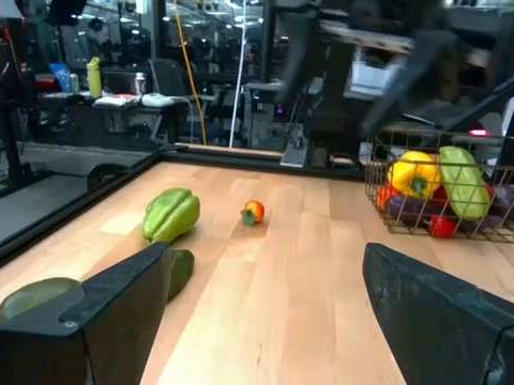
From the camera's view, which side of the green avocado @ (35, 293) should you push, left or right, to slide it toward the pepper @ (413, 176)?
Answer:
Left
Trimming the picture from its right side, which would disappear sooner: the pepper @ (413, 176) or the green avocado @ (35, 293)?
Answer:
The pepper
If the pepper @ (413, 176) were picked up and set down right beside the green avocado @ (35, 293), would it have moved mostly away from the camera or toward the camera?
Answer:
Toward the camera
